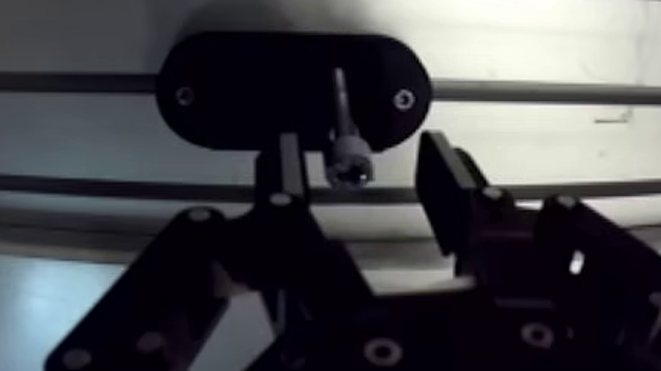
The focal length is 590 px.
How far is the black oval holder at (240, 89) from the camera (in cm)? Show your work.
Real span ≈ 10.5 cm
Edges: (155, 89), (433, 93)
Span in pixels = √((433 − 155)² + (93 − 89)²) = 278 px
Depth = focal length × real span ÷ span in pixels = 590 × 10.5 ÷ 278 = 22.3 cm
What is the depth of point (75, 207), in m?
0.255
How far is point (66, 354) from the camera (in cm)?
8.7
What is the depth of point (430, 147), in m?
0.166
